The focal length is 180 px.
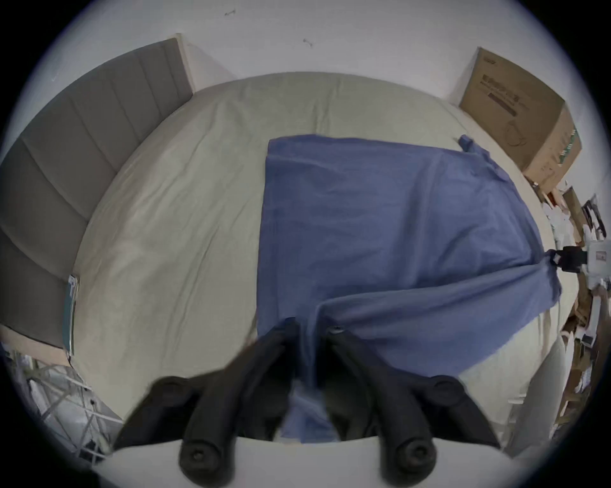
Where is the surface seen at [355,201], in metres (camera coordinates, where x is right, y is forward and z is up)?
(0.060, 0.211, 0.053)

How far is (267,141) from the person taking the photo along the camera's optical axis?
0.274m

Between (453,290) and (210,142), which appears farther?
(210,142)

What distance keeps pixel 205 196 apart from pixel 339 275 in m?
0.202

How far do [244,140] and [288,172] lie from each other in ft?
0.436

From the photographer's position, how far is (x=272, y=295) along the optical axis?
160 millimetres

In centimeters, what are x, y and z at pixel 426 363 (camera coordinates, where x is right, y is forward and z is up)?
(11.7, 12.4, -11.5)

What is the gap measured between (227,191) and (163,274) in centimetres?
13.4

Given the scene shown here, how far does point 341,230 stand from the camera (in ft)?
0.626

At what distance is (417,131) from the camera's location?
1.042 feet

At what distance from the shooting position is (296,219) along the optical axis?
198 millimetres

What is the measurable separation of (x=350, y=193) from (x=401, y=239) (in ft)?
0.274

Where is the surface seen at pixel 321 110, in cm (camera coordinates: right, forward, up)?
(3.5, 33.7, 30.5)

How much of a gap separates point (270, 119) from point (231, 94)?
0.340 m

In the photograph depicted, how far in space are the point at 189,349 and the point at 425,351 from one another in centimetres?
23.0

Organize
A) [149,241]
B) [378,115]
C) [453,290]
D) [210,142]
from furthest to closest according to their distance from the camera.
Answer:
[378,115]
[210,142]
[149,241]
[453,290]

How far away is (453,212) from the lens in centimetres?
20.8

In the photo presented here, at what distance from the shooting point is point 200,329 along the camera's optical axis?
0.473 ft

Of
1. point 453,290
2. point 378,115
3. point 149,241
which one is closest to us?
point 453,290

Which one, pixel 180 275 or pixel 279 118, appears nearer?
pixel 180 275

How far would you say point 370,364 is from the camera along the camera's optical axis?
61 millimetres

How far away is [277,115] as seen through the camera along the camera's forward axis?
0.326 meters

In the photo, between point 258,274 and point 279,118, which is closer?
point 258,274
